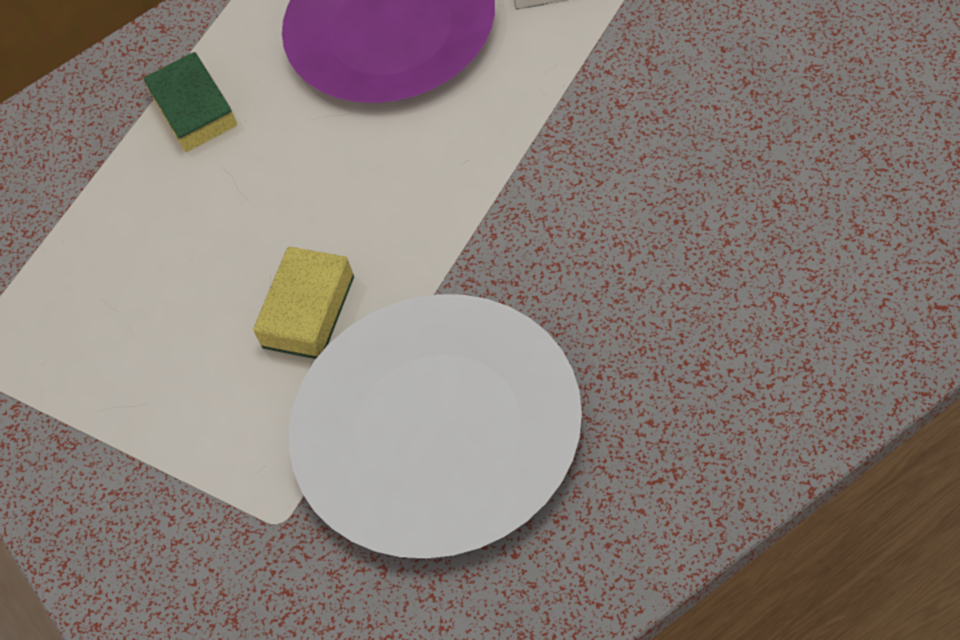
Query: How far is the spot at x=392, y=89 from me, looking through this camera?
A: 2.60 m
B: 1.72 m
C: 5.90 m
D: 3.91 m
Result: B
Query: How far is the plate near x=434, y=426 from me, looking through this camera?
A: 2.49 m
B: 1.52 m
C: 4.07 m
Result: B
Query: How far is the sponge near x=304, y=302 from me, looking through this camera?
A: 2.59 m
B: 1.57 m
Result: B
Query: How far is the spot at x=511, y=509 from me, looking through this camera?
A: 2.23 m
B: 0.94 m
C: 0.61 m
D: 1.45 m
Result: D
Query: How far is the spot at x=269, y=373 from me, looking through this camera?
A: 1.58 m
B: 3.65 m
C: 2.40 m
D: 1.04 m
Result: A
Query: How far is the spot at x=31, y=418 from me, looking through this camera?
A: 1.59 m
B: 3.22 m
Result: A
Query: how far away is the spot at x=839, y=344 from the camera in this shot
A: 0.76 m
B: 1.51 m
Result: B
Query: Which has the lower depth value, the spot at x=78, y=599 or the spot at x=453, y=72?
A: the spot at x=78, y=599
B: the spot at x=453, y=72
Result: A
